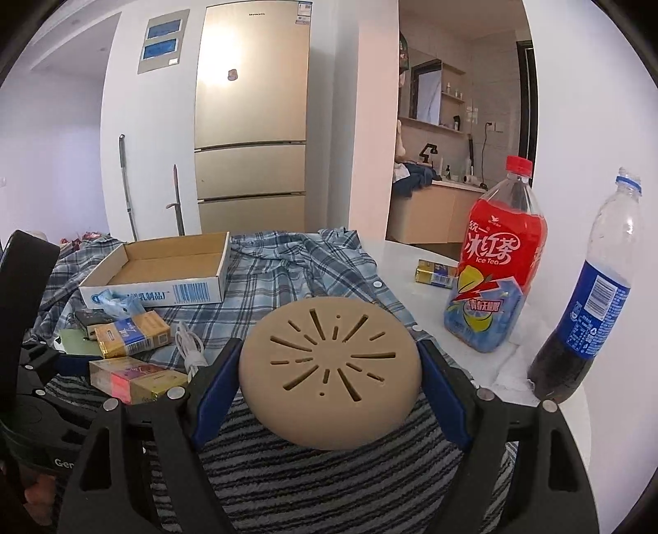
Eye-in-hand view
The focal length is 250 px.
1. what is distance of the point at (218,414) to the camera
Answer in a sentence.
From where the picture was taken, the point at (218,414) is about 7.5cm away.
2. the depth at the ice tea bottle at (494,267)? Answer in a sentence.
The camera depth at the ice tea bottle at (494,267) is 21.3cm.
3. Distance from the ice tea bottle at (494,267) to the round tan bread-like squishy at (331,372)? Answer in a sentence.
The Euclidean distance from the round tan bread-like squishy at (331,372) to the ice tea bottle at (494,267) measures 20.8cm.
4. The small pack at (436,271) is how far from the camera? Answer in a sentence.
From where the picture was taken, the small pack at (436,271) is about 38.6cm away.
